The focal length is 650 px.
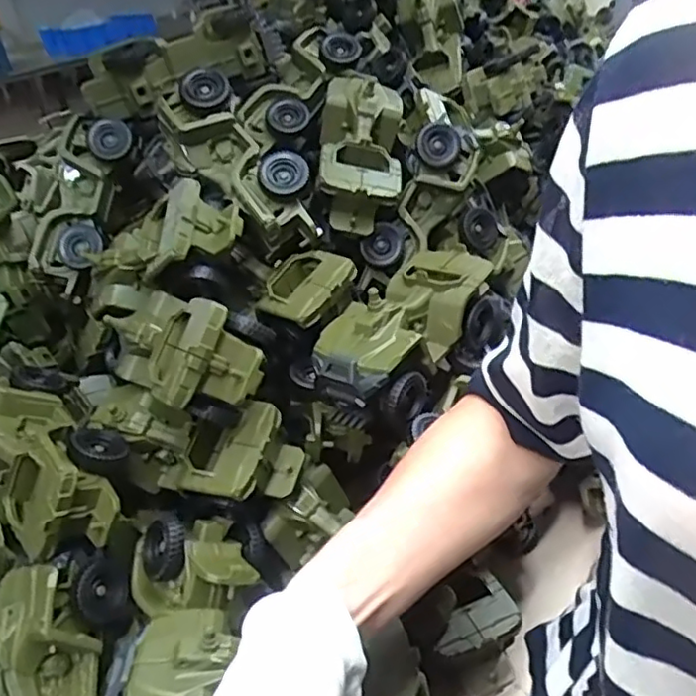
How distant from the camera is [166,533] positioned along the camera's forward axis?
45.5cm

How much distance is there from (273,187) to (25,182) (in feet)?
1.325

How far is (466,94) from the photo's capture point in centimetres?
79.1

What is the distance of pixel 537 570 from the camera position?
0.597 metres

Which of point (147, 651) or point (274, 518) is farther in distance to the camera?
point (274, 518)

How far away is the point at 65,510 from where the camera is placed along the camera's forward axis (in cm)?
44.8

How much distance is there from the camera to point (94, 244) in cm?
62.6

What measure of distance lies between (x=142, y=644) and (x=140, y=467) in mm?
159

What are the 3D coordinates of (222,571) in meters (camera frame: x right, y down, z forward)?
(-0.084, 0.150, 0.433)

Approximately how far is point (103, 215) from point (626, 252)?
0.556 m

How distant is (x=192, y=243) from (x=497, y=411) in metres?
0.272

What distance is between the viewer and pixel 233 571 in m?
0.436

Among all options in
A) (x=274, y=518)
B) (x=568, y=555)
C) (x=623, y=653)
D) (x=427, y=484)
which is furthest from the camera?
(x=568, y=555)

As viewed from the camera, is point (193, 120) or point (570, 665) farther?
point (193, 120)

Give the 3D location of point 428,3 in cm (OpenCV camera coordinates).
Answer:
(10.2, -43.4, 81.2)

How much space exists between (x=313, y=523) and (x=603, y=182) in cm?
35.7

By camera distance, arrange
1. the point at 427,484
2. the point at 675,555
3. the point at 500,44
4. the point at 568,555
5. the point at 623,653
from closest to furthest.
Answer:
1. the point at 675,555
2. the point at 623,653
3. the point at 427,484
4. the point at 568,555
5. the point at 500,44

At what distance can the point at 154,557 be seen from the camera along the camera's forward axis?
0.459 metres

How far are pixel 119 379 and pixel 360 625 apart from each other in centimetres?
31.3

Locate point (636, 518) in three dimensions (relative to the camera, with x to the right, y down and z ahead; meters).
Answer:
(0.103, 0.061, 0.232)

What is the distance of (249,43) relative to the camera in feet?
2.058

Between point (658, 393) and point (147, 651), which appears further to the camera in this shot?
point (147, 651)

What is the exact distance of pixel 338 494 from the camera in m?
0.545
